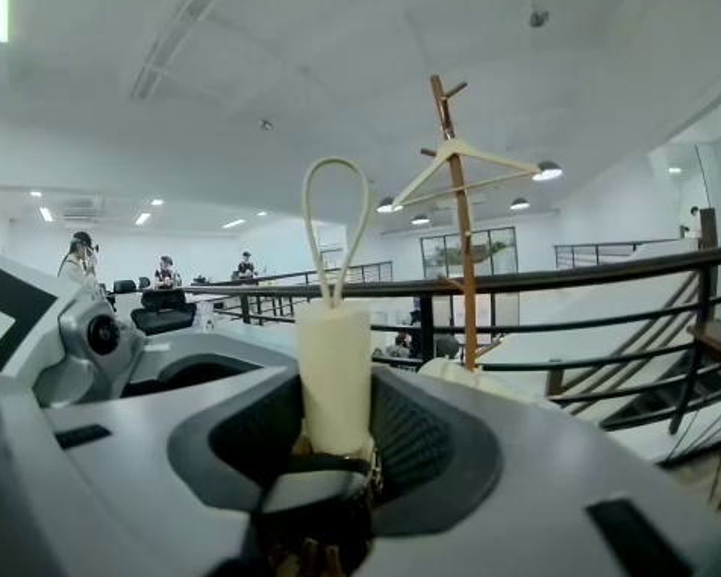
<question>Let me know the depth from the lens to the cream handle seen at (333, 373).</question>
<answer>0.09 m.</answer>
